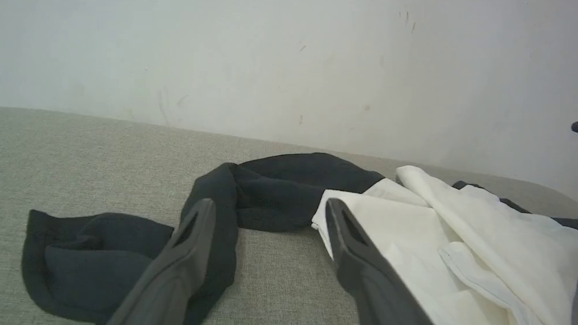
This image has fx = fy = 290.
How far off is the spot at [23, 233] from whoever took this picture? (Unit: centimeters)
about 18.9 centimeters
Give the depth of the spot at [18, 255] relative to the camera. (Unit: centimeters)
about 17.5 centimeters
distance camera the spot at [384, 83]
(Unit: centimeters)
about 53.9 centimeters
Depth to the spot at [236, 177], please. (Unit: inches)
about 10.2 inches
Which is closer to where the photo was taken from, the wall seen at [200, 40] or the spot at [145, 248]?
the spot at [145, 248]
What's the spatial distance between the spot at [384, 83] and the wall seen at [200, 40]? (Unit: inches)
about 13.2 inches
